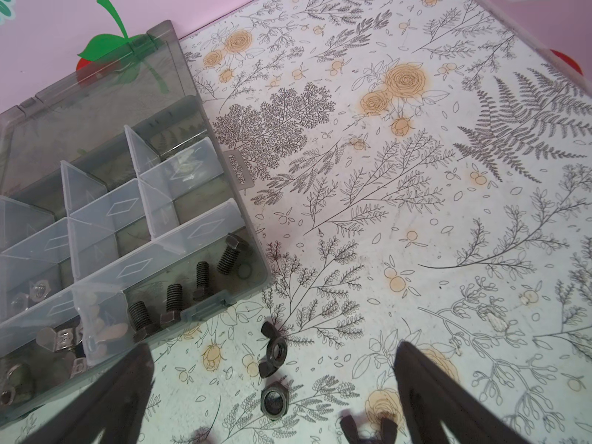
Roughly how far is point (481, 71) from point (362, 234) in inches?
8.06

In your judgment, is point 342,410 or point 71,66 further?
point 71,66

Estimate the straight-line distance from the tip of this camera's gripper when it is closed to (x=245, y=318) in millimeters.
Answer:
138

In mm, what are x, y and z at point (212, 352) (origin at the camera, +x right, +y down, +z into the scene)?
(-75, 108, 219)

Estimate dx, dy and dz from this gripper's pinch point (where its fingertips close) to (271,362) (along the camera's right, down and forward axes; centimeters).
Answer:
(-1.0, 5.4, 10.2)

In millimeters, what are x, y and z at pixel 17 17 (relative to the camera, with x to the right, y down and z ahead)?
(-348, -240, 276)

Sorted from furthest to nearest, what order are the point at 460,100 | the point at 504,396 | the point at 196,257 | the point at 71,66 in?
1. the point at 71,66
2. the point at 460,100
3. the point at 196,257
4. the point at 504,396

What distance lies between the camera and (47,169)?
1.001 ft

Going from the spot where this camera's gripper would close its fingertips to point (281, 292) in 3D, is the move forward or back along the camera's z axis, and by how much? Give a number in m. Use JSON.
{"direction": "forward", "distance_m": 0.133}

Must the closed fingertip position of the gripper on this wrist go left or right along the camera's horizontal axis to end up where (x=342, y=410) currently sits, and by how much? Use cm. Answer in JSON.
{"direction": "right", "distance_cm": 4.4}

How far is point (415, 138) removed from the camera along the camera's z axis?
0.26 meters

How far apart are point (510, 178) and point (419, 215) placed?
83 mm

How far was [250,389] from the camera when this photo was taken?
0.681 feet

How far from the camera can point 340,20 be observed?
1.042 ft

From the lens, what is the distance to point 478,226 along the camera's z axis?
0.23 metres

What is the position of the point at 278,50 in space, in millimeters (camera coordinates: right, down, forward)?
(-24, -208, 316)

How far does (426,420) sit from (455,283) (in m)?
0.16

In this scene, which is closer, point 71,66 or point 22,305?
point 22,305

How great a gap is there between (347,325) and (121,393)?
0.569 ft

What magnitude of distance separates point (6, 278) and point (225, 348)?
207 millimetres

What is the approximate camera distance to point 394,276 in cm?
22.2

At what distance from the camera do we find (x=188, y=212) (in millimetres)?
260

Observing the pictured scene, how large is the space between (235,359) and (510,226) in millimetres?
255

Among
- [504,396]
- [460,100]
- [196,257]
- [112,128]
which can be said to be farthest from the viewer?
[112,128]

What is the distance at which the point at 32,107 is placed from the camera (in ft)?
1.11

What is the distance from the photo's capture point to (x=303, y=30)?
321 millimetres

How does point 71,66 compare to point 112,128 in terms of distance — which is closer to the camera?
point 112,128
